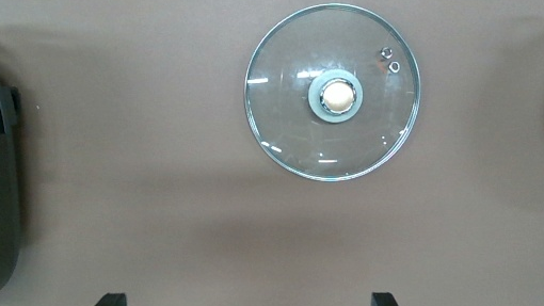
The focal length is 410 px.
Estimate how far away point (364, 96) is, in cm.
56.6
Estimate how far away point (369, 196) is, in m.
0.59
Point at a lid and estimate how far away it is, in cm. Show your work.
Position in the image: (333, 80)
Endpoints: (332, 4), (332, 180)
Size in the image = 180 - 4 = 176 px
True size: about 23.9 cm
Depth = focal length * true size / size in the image = 410 * 23.9 / 176 = 55.7 cm
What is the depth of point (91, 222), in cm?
59.6
